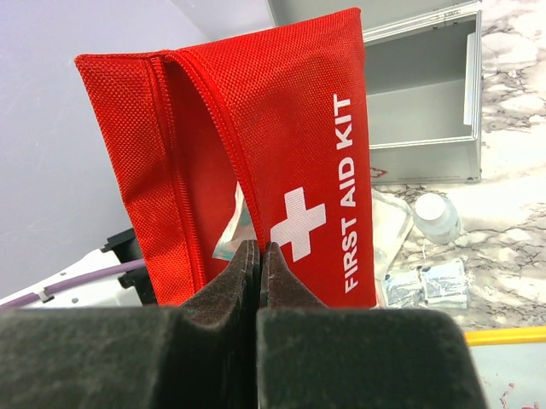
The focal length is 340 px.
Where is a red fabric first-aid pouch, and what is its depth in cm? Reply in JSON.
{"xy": [260, 110], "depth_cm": 12.1}
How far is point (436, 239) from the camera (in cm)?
39.7
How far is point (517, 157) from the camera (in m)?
0.40
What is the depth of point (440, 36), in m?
0.40
